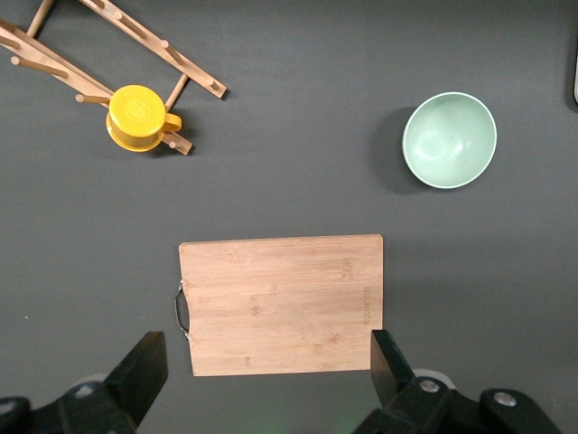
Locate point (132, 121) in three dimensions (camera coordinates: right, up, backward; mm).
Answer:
(-199, 124, -435)

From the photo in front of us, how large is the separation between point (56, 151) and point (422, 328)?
2.200ft

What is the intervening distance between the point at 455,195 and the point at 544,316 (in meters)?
0.273

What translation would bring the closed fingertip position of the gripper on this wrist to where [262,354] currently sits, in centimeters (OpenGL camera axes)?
(-4.0, -16.9, -43.8)

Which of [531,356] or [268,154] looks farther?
[531,356]

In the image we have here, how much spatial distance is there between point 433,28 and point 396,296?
0.424 metres

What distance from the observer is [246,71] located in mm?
528

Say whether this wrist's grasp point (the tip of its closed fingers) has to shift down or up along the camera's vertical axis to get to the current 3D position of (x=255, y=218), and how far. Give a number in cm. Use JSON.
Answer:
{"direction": "up", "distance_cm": 6.6}

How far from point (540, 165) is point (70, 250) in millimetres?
778

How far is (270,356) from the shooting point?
0.603 meters

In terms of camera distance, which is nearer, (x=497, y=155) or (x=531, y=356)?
(x=497, y=155)

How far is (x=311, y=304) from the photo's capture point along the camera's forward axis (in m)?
0.584

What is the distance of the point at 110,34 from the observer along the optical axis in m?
0.515

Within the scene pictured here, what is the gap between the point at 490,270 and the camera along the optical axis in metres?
0.588

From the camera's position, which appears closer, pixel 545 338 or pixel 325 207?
pixel 325 207

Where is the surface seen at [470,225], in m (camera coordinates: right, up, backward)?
(0.295, -0.008, -0.574)

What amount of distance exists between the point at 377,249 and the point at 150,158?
1.279 feet

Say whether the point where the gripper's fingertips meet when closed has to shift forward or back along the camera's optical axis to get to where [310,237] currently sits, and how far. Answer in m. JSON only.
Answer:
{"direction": "forward", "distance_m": 0.405}

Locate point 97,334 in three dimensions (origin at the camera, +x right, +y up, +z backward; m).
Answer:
(-0.337, -0.197, -0.604)

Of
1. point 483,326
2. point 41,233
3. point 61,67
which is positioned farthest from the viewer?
point 483,326

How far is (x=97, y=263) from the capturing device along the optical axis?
0.581 meters

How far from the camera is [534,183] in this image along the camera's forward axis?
56.2cm

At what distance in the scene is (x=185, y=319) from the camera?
599mm

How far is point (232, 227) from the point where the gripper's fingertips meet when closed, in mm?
420

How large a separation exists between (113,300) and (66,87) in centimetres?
34.8

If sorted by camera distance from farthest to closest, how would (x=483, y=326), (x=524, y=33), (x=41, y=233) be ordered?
(x=483, y=326), (x=41, y=233), (x=524, y=33)

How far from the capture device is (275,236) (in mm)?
575
